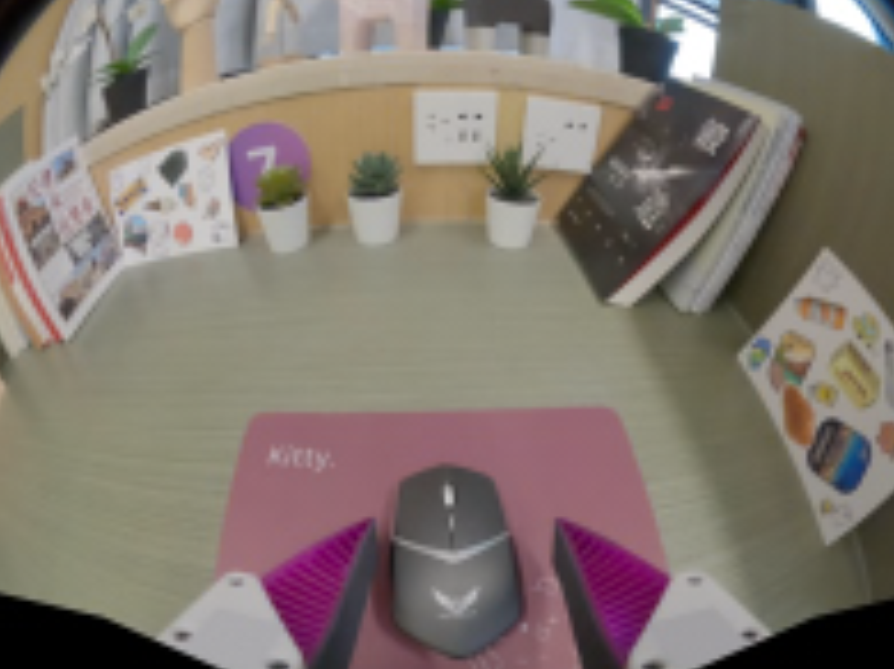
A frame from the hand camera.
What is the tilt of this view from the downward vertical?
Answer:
48°
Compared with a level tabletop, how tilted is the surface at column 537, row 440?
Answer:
2°
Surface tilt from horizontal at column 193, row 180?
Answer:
81°
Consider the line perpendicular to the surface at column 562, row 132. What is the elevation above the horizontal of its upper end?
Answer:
2°
